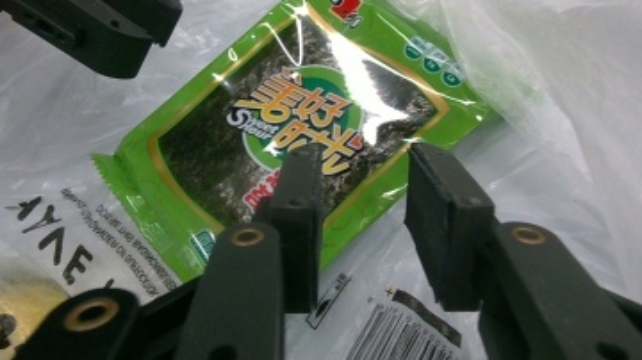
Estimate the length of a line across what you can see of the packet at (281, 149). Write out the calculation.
Actual size ~ 13.9 cm
Edges: (157, 252), (430, 28)
Apparent size = sqrt((430 - 157)**2 + (252 - 28)**2) = 353 px
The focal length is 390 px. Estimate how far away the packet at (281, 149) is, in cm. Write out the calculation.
Distance = focal length * actual size / apparent size = 390 * 13.9 / 353 = 15.4 cm
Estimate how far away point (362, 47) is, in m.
0.161
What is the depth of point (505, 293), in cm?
6.1
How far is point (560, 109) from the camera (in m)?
0.152
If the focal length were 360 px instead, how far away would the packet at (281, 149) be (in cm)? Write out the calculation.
Distance = focal length * actual size / apparent size = 360 * 13.9 / 353 = 14.2 cm
